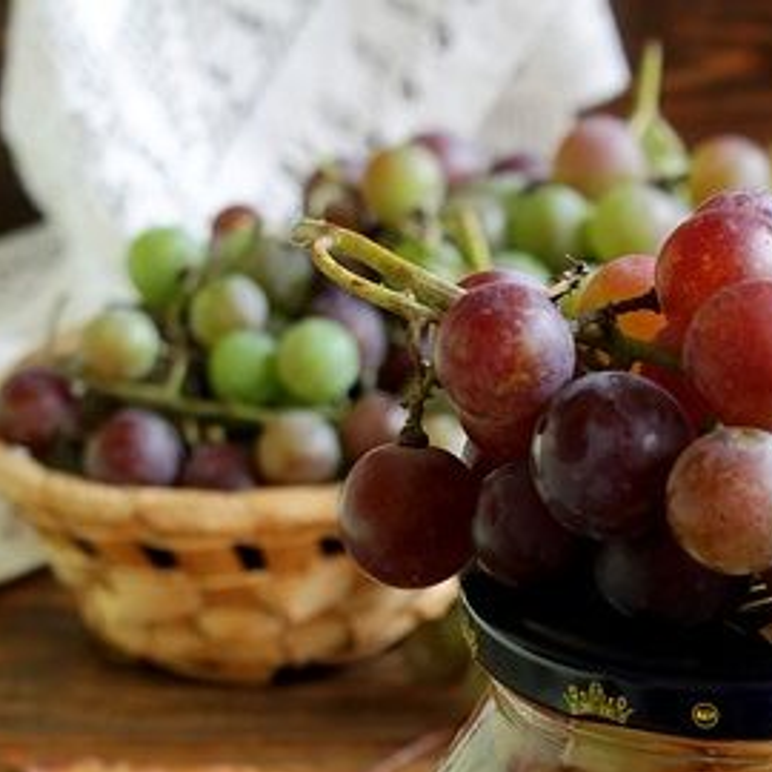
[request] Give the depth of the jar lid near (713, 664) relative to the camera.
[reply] ~0.529 metres.
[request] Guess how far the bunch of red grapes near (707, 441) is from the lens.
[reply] ~0.509 metres.
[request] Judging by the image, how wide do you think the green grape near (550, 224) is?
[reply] ~0.020 metres.
